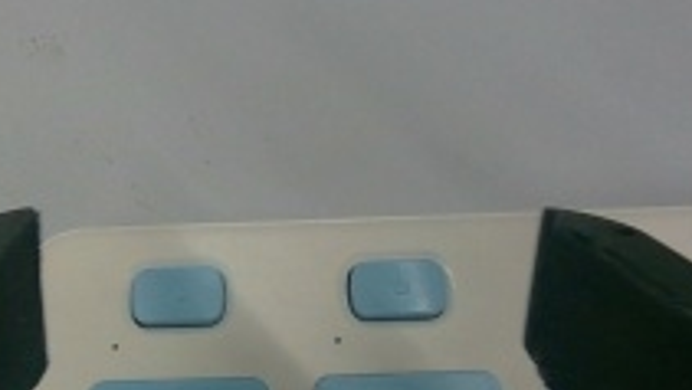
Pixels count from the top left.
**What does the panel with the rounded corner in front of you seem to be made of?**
Smooth plastic

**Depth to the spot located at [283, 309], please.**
0.137 metres

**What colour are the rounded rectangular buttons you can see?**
Light blue

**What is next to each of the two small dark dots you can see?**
A small rounded button is just above and to the right of each dot.

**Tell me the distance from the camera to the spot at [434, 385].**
0.134 metres

